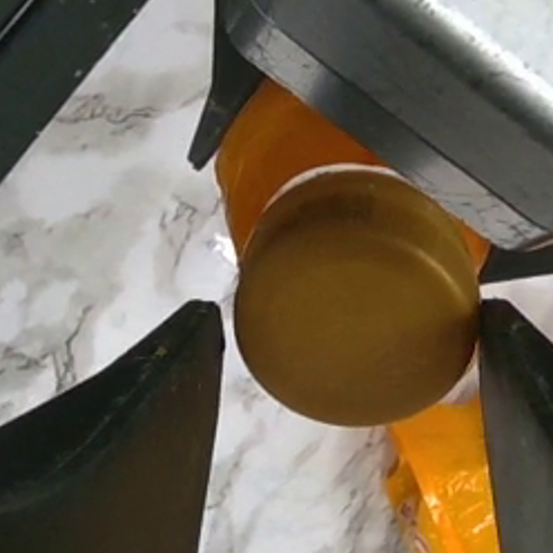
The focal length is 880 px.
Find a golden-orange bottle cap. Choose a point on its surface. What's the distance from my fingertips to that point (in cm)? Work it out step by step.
Where the fingertips would meet: pixel (347, 323), depth ≈ 14.9 cm
Golden-orange bottle cap: pixel (360, 290), depth ≈ 13.7 cm
Forward = object depth - fingertip depth = 13.7 - 14.9 = -1.2 cm
Right of the fingertips ≈ 0.3 cm
Down from the fingertips ≈ -0.7 cm
Total distance = √(forward² + right² + down²) = √((-1.2)² + 0.3² + (-0.7)²) = 1.4 cm
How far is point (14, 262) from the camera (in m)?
0.37
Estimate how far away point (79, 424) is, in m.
0.09
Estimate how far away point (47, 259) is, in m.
0.37
